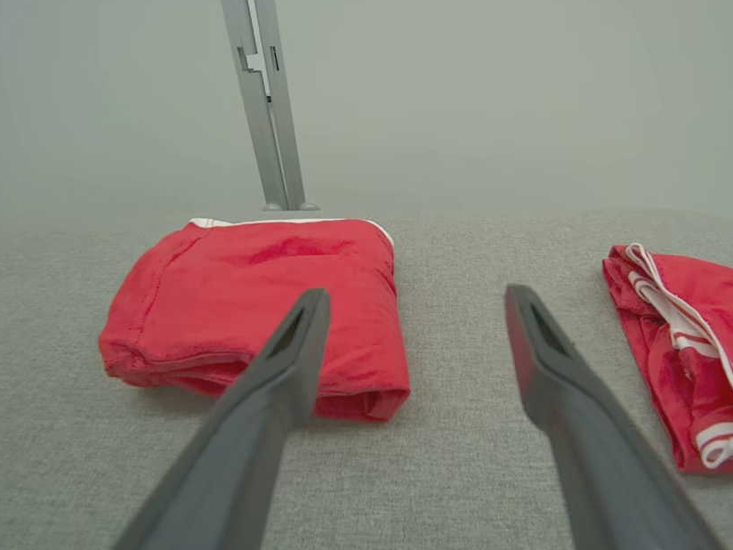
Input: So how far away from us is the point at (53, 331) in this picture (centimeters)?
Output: roughly 30.9 centimeters
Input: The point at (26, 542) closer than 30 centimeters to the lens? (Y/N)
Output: Y
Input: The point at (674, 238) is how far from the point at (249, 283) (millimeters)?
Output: roughly 372 millimeters
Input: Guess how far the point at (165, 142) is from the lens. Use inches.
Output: roughly 30.8 inches
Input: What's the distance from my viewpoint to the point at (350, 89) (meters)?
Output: roughly 0.705 meters
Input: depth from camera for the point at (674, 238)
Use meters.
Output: roughly 0.378 meters
